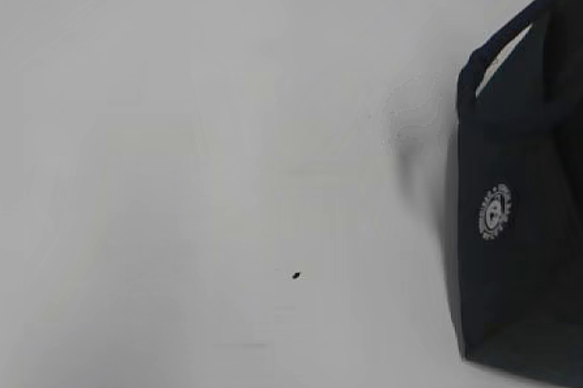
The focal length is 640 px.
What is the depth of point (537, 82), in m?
0.355
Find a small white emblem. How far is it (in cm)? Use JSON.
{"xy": [493, 217], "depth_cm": 37.2}
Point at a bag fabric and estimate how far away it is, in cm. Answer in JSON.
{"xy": [575, 139], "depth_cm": 31.3}
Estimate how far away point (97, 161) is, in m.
0.479
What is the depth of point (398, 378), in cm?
37.4
